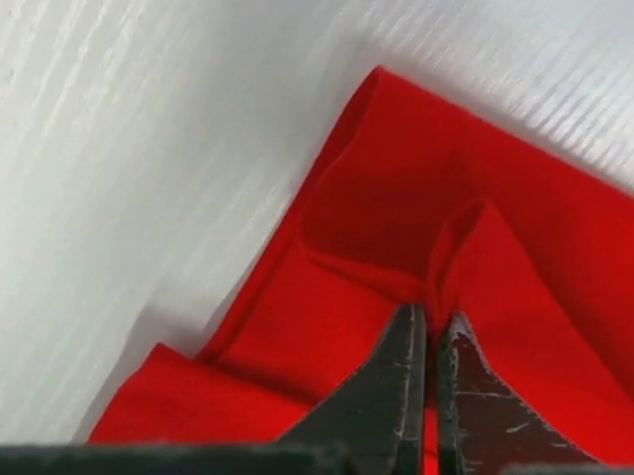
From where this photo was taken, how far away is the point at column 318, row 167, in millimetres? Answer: 177mm
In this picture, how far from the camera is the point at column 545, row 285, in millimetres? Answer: 188mm
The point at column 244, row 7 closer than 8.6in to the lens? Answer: Yes
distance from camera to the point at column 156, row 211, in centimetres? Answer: 18.4cm
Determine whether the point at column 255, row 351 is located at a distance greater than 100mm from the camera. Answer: Yes
